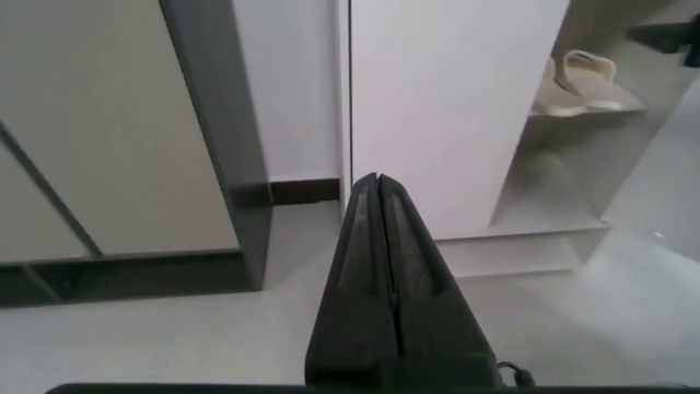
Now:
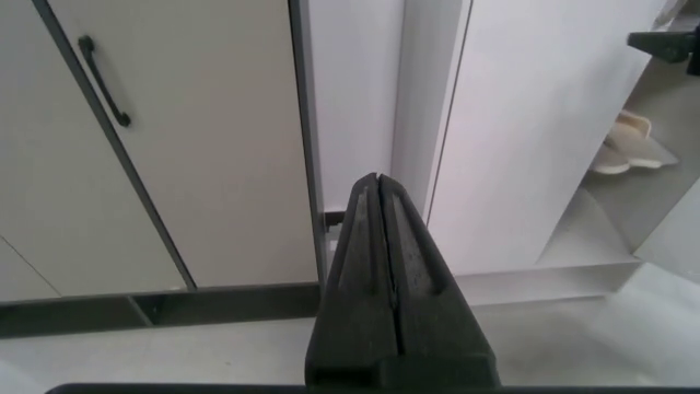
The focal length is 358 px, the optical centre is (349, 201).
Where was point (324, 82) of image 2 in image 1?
[247, 25]
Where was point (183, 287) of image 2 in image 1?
[85, 254]
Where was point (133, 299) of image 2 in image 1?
[32, 269]
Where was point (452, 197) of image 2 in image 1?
[374, 140]
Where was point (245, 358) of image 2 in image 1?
[163, 337]
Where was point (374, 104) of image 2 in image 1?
[308, 52]
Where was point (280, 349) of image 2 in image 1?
[203, 327]
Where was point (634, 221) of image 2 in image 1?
[601, 181]
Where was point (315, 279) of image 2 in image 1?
[236, 245]
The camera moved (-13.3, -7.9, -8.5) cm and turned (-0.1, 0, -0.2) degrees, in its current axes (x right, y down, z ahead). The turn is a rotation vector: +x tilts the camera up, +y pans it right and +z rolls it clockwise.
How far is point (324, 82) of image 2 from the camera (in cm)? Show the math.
Same point in image 1: (247, 25)
Lens distortion: small
Corrected for the turn = (247, 25) rotated by (0.1, 0, 0.2) degrees = (248, 24)
Parallax in x = 248 − 324 = -76 px
Pixels from centre = 248 − 349 = -101 px
Depth = (focal length × move right − pixels from centre × move ahead) / parallax = (358 × (-13.3) − (-101) × (-8.5)) / (-76) = (-4761.4 − 858.5) / (-76) = -5619.9 / (-76) = 73.9 cm
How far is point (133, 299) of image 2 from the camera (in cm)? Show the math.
Same point in image 1: (32, 269)
Lens distortion: small
Corrected for the turn = (32, 269) rotated by (0.1, 0, 0.2) degrees = (32, 267)
Parallax in x = 32 − 133 = -101 px
Pixels from centre = 32 − 349 = -317 px
Depth = (focal length × move right − pixels from centre × move ahead) / parallax = (358 × (-13.3) − (-317) × (-8.5)) / (-101) = (-4761.4 − 2694.5) / (-101) = -7455.9 / (-101) = 73.8 cm
